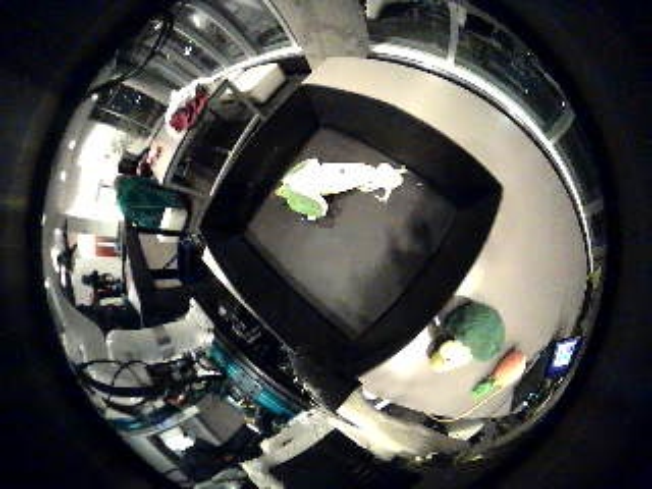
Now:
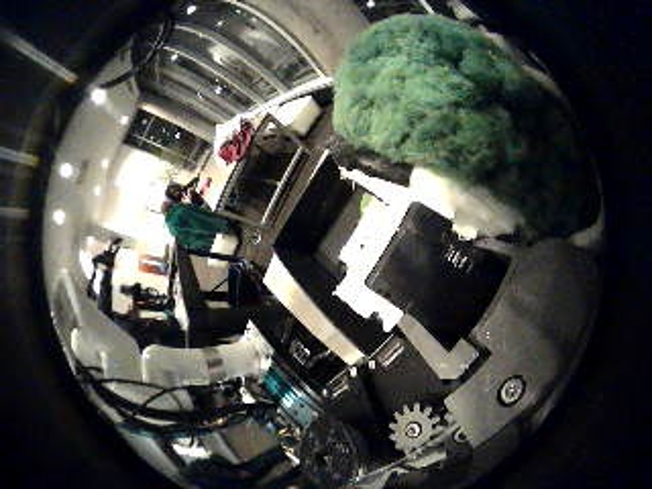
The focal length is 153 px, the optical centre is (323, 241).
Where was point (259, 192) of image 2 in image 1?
[210, 161]
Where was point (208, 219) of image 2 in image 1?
[158, 192]
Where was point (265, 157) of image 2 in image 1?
[220, 123]
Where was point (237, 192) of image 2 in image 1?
[188, 160]
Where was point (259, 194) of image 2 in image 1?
[210, 163]
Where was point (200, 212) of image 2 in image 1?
[150, 186]
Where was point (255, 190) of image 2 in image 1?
[206, 159]
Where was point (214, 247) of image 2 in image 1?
[164, 223]
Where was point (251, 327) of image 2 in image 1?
[194, 303]
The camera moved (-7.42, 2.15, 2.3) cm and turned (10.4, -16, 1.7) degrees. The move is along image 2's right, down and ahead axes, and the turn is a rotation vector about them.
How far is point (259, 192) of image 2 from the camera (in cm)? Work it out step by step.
Same point in image 1: (210, 161)
Lens distortion: too large to triangulate
Depth by eye ≈ 195.7 cm
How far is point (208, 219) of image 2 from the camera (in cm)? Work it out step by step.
Same point in image 1: (158, 192)
Lens distortion: too large to triangulate
Depth by eye ≈ 158.0 cm
